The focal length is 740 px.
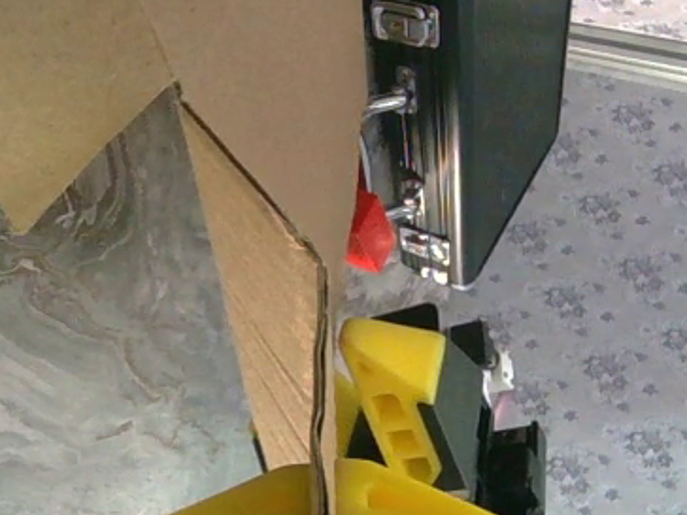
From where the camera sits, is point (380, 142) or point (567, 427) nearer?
point (380, 142)

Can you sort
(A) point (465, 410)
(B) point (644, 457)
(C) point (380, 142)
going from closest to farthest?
(A) point (465, 410)
(C) point (380, 142)
(B) point (644, 457)

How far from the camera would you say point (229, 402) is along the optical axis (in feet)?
1.469

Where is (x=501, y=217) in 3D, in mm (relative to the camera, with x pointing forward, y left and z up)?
(596, -125, 32)

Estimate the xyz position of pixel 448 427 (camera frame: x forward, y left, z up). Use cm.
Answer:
(25.7, -3.5, -5.8)

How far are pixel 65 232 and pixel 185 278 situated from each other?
0.088 metres

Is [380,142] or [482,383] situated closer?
[482,383]

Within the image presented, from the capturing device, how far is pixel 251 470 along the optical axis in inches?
19.83

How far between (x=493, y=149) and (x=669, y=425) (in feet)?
1.385

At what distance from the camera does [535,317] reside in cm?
84.9

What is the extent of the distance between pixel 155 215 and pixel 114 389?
0.279 feet

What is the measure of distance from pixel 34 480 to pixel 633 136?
76.0cm

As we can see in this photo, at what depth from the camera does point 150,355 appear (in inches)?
14.25

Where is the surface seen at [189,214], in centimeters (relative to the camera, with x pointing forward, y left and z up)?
(35.3, 7.4, 2.1)

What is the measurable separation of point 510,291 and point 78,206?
65.3 centimetres

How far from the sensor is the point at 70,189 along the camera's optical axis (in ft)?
0.925

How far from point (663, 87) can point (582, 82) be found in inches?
3.60

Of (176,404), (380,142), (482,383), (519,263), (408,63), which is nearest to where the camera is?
(482,383)

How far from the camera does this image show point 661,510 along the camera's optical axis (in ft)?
2.492

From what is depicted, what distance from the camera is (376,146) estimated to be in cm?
50.7

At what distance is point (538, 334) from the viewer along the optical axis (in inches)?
33.19

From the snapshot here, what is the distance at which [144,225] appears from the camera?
32.6 centimetres

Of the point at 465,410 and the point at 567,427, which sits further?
the point at 567,427
